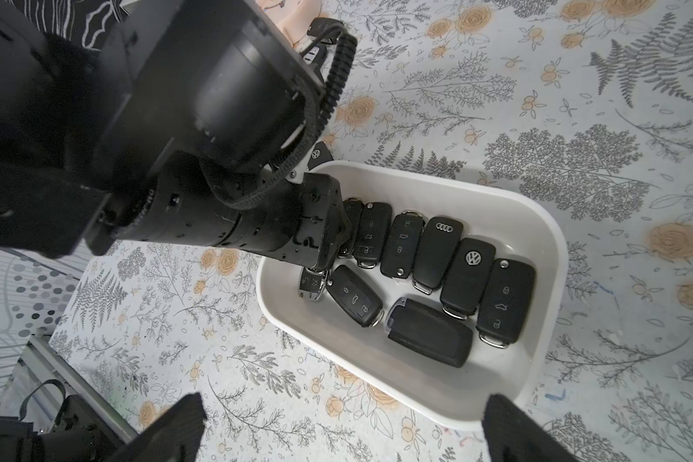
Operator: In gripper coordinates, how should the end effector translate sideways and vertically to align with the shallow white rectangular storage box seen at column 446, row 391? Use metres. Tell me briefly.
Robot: Move the gripper 0.086 m right and 0.123 m down.
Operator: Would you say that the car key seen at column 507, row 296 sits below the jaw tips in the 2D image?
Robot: No.
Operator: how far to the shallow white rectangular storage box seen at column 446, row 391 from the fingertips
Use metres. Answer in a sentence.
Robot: The distance separating the shallow white rectangular storage box from the fingertips is 0.183 m.
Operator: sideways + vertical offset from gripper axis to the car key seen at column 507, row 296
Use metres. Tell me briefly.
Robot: Shift 0.134 m right and 0.054 m down.
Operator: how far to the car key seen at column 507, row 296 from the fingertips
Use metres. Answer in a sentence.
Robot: The distance separating the car key seen at column 507, row 296 from the fingertips is 0.198 m.
